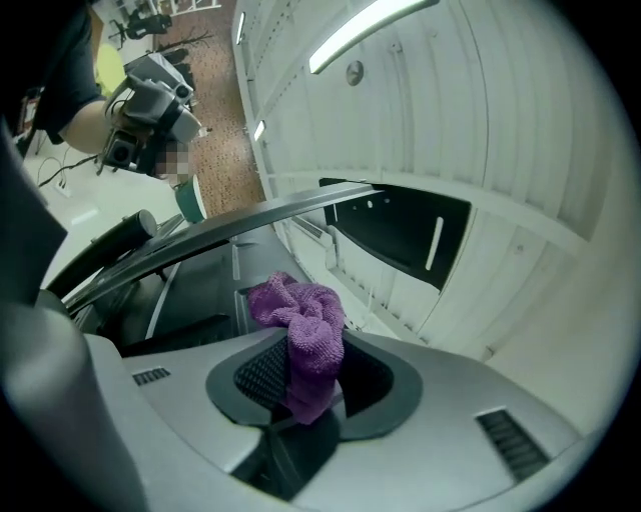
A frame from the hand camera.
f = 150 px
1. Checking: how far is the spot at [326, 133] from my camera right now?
About 1.729 metres
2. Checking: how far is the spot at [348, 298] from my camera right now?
About 2.652 metres
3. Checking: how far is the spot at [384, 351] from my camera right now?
About 0.068 metres
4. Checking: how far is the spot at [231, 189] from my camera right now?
About 4.142 metres
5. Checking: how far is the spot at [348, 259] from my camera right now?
About 2.560 metres
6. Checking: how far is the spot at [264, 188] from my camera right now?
About 4.583 metres
